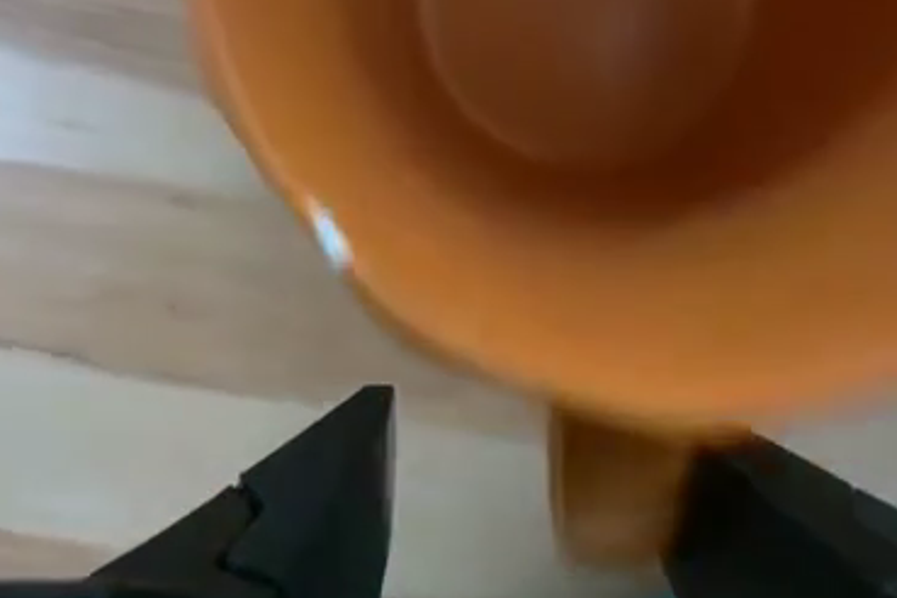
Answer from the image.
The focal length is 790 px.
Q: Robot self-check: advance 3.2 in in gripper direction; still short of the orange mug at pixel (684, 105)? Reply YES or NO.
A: NO
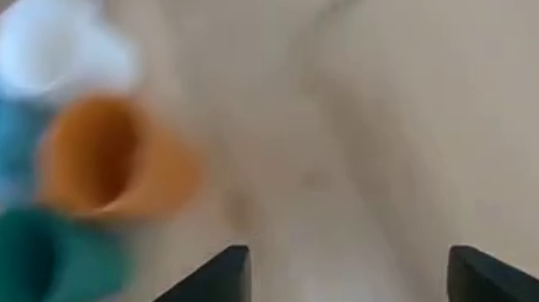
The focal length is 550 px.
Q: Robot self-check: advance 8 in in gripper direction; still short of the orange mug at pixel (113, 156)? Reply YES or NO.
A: YES
